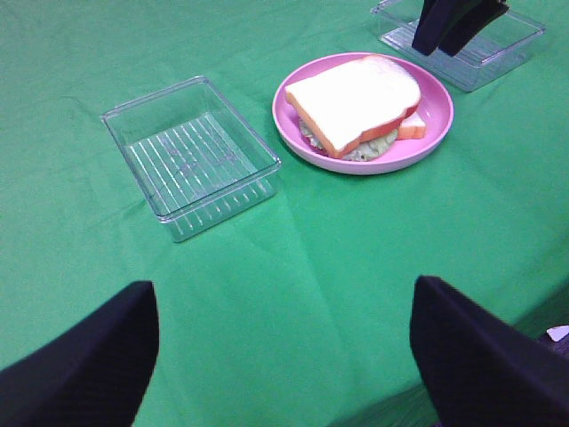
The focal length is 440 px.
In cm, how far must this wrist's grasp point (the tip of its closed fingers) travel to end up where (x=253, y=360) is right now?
26.1

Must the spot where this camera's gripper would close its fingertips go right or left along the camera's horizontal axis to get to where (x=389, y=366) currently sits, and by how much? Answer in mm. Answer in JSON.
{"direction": "right", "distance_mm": 85}

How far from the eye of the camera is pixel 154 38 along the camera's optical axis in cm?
70.7

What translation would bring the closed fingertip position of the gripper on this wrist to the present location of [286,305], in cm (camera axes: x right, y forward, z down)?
(0.3, 26.9, 6.7)

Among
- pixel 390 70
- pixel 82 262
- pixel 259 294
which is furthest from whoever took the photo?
pixel 390 70

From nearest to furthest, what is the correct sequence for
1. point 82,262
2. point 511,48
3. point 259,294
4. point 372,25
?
point 259,294, point 82,262, point 511,48, point 372,25

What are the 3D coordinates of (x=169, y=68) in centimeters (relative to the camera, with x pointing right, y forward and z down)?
(-16.7, 64.8, -18.4)

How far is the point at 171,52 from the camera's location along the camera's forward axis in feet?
2.22

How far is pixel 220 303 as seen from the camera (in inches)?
15.52

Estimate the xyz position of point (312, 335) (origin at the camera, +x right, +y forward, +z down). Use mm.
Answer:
(25, 371, 119)

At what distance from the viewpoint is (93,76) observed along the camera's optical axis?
645 mm

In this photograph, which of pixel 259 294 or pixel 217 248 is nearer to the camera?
pixel 259 294

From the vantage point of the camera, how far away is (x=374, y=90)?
1.650 ft

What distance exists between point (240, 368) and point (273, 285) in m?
0.08

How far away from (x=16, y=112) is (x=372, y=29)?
527mm

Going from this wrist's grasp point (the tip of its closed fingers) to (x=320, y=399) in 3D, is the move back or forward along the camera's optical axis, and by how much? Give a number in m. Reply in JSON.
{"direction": "forward", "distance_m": 0.217}

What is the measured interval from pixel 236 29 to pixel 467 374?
699 mm

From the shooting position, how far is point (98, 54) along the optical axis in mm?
684

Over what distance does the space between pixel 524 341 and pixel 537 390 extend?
0.02 m

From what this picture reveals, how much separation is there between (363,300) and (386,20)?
0.43 m

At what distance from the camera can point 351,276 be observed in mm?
405

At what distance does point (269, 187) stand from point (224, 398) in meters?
0.21

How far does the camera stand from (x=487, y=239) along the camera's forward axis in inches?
16.68

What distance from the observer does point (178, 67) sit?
25.61 inches

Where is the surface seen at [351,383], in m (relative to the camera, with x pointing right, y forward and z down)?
(0.054, 0.344, 0.148)

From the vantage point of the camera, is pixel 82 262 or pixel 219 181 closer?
pixel 82 262

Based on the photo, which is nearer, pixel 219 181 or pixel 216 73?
pixel 219 181
